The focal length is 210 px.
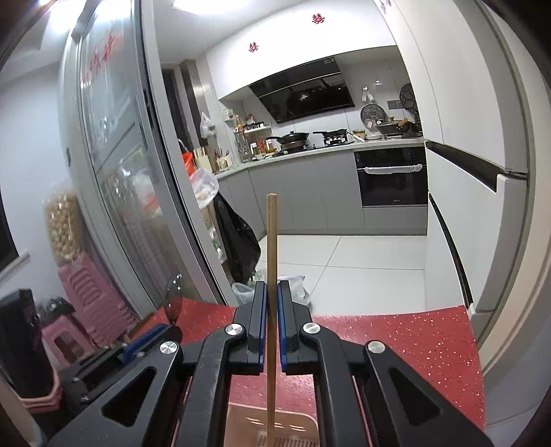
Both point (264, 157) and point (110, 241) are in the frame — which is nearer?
point (110, 241)

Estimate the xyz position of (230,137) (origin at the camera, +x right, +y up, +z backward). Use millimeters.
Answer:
(-432, 1082, -2142)

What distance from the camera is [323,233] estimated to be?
6.369ft

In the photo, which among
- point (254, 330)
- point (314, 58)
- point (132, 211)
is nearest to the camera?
point (254, 330)

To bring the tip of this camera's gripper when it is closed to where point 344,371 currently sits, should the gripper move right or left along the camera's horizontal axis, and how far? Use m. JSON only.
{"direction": "right", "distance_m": 0.021}

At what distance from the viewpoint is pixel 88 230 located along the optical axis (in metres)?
1.030

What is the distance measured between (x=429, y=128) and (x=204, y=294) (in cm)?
105.2

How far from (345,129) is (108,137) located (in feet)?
5.810

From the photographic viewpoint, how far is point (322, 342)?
2.64 inches

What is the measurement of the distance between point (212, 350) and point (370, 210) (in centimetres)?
176.9

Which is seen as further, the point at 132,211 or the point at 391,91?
the point at 391,91

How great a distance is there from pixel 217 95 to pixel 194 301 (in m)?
2.225

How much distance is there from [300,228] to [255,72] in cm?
162.9

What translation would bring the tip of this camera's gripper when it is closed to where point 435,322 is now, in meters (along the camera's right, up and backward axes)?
(0.301, -0.122, -0.144)

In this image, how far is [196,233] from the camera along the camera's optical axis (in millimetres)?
484

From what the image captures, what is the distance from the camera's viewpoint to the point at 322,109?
70.89 inches

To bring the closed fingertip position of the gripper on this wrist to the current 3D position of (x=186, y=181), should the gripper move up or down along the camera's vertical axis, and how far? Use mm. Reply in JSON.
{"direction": "up", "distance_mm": 163}

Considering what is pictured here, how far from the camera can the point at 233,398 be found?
26.6cm

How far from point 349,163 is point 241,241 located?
1.134 meters

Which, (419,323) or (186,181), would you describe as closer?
(419,323)

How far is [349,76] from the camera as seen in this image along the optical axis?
59.25 inches

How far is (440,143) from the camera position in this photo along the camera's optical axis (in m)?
0.513

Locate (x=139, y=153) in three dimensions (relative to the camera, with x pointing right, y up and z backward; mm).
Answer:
(-340, 213, -451)

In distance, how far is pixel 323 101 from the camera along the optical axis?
174.5 cm

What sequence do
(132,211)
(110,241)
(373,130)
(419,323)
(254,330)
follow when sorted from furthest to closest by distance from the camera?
1. (373,130)
2. (110,241)
3. (132,211)
4. (419,323)
5. (254,330)

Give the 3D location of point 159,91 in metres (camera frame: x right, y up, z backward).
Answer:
(-0.257, 0.337, -0.361)

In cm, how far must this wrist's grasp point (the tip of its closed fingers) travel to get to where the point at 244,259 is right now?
76.0
